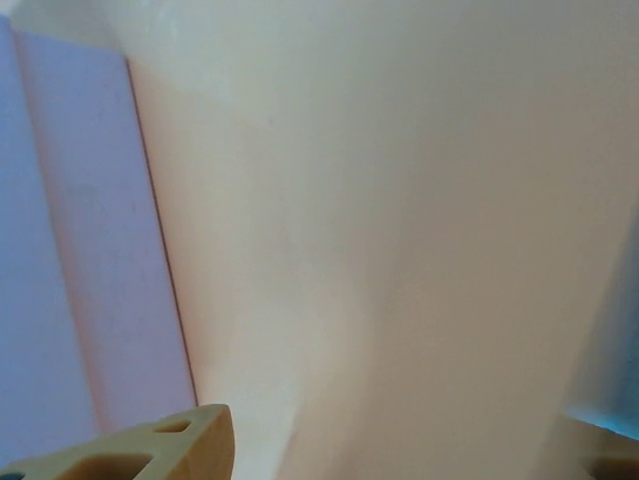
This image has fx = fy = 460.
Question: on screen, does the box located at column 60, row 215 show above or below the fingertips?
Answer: above

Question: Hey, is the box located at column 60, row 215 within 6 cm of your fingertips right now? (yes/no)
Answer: no

